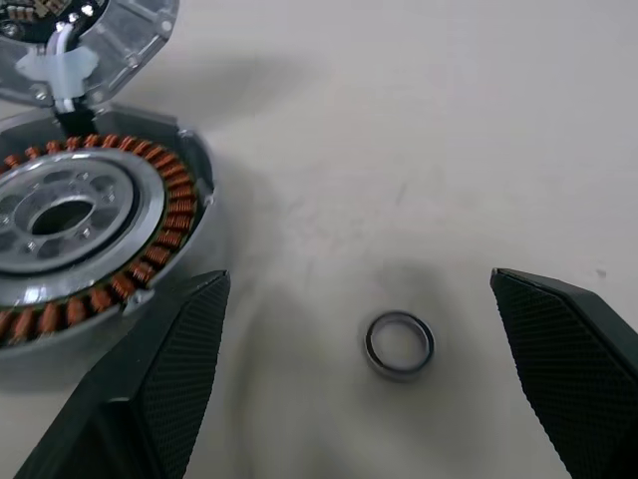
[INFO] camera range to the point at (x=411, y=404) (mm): 107
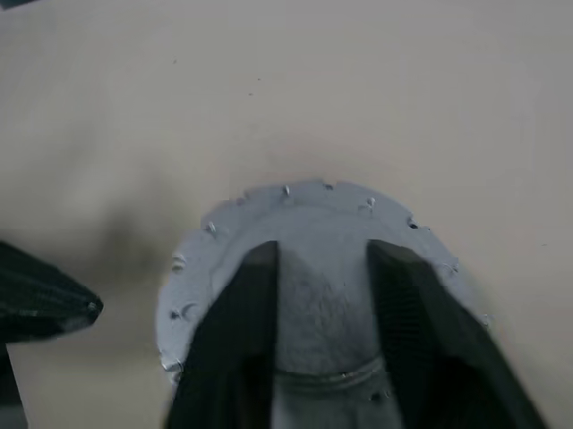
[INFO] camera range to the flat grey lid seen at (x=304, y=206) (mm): 113
